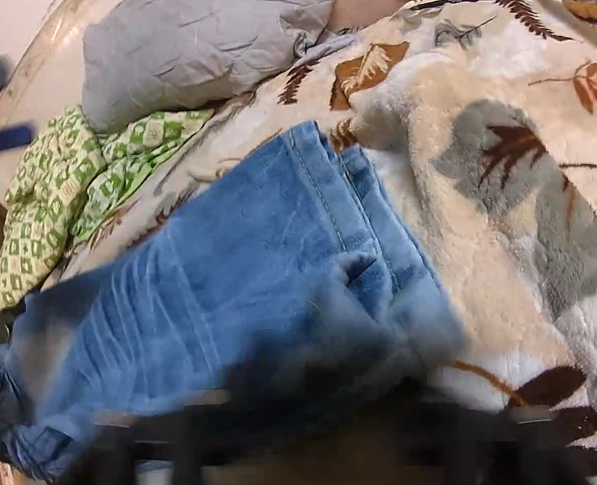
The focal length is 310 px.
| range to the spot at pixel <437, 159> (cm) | 12.7 |
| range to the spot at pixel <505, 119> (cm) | 10.8 |
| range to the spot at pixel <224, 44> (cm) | 38.5 |
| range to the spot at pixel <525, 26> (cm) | 21.1 |
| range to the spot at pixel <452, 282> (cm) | 11.2 |
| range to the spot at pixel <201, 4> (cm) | 39.2 |
